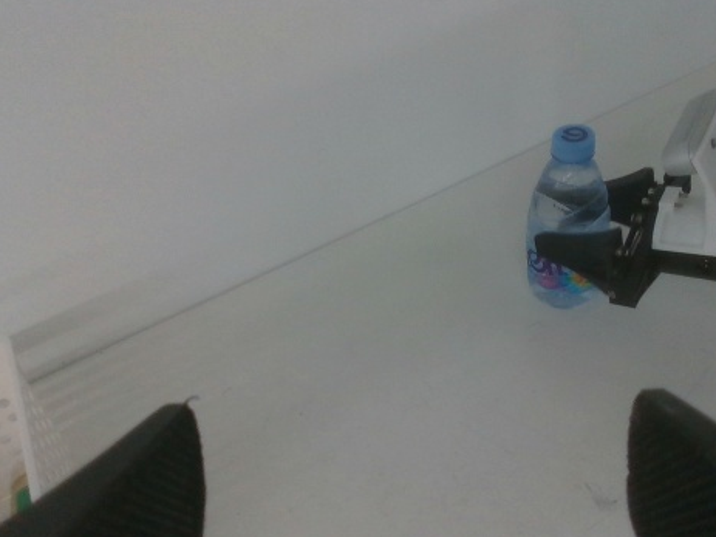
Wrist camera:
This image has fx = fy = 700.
In the photo, the bottle at (569,203) is found to the right of the gripper.
To be level with the bottle at (569,203), the gripper must still advance 40.6 cm.
